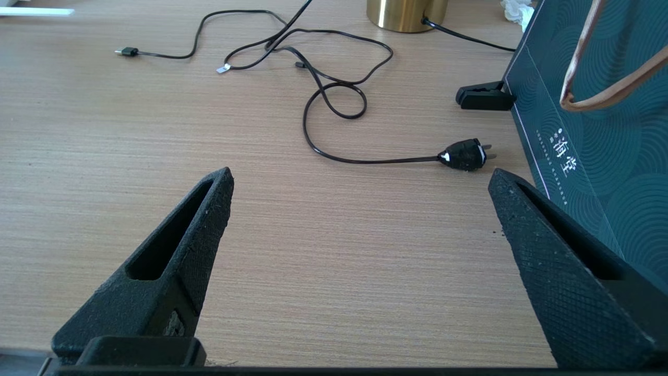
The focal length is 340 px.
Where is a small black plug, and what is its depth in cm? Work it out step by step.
Pixel: (465, 157)
Opposite edges: (462, 141), (471, 170)
Size in the image = √((471 − 462)² + (170 − 141)²) = 30 px
True size ≈ 3.1 cm
Distance from the camera = focal length × true size ÷ size in the image = 340 × 3.1 ÷ 30 = 35.1 cm
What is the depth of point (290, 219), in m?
0.311
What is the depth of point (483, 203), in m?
0.323
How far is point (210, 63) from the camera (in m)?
0.446
